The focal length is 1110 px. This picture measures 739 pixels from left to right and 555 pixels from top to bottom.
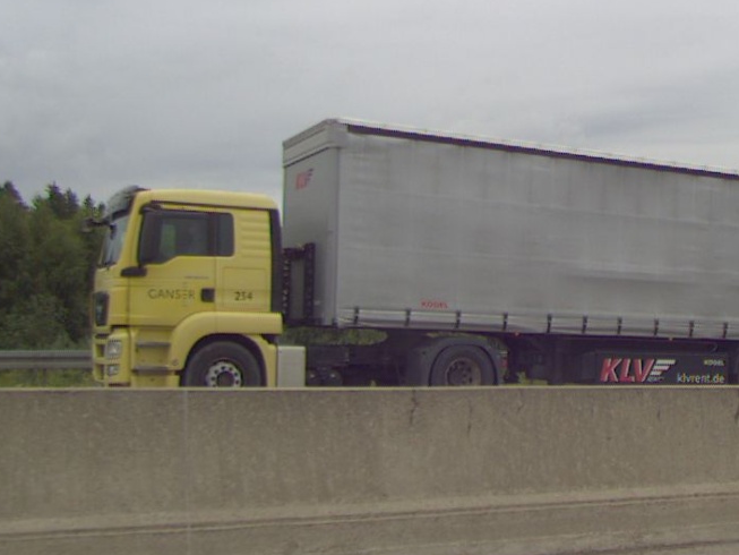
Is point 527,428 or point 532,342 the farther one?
point 532,342

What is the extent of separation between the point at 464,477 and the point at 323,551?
3.03ft

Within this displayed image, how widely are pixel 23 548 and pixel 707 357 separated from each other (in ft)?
49.2

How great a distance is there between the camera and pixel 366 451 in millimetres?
6202

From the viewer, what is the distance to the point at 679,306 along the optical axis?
1841 centimetres

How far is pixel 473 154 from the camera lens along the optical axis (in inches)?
666

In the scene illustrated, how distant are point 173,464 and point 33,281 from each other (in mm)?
50495

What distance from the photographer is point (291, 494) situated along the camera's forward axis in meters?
6.02

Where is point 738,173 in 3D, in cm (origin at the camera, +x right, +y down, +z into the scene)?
(646, -176, 1889)

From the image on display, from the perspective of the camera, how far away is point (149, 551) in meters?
5.69

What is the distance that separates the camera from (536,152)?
17310mm

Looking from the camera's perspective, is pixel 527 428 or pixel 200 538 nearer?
pixel 200 538

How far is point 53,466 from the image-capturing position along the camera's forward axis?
5685 millimetres

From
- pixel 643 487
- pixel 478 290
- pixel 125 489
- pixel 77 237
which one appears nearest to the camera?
pixel 125 489

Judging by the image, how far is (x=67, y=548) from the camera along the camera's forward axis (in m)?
5.60

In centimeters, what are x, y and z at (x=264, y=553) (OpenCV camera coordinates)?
(-53, 137, 587)

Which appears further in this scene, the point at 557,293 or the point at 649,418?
the point at 557,293

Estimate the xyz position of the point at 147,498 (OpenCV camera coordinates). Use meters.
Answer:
(-1.09, 1.07, 5.78)

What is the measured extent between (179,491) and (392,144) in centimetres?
1179

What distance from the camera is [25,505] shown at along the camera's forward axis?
18.3 ft

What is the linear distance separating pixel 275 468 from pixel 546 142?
484 inches

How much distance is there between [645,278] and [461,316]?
340 cm

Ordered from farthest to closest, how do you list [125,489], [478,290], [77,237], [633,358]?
[77,237] > [633,358] > [478,290] > [125,489]
